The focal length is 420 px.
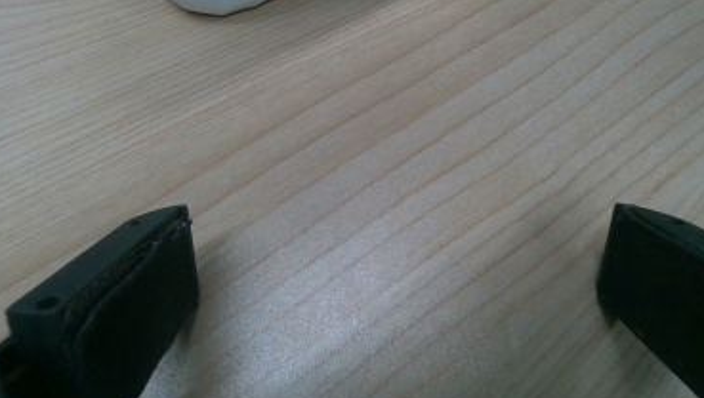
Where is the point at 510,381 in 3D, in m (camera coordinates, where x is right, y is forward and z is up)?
(0.034, 0.089, -0.039)

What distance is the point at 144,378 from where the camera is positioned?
69 millimetres

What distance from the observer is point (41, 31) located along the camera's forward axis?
138 millimetres

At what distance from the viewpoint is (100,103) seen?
0.124 metres

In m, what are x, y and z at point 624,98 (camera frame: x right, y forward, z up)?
(0.080, 0.120, 0.030)

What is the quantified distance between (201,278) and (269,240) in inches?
0.73

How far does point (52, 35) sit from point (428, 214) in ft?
0.449

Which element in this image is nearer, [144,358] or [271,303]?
[144,358]

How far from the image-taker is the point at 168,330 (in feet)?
0.250

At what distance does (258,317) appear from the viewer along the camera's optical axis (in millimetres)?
96

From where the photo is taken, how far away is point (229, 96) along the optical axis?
125mm

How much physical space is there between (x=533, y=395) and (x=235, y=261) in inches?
2.90

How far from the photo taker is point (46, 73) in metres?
0.130

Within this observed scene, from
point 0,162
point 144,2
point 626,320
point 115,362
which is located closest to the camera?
point 115,362

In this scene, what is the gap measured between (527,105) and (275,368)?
0.098 meters

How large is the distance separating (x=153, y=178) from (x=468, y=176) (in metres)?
0.085

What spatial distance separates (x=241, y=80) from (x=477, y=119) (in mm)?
72

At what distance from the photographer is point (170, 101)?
124 millimetres

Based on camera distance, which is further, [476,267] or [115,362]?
[476,267]

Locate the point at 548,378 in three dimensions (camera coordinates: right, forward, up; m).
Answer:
(0.042, 0.089, -0.039)

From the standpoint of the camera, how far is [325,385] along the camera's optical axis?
90mm

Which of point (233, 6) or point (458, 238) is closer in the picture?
point (458, 238)

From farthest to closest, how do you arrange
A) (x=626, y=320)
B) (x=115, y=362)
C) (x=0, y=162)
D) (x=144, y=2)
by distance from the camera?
(x=144, y=2), (x=0, y=162), (x=626, y=320), (x=115, y=362)
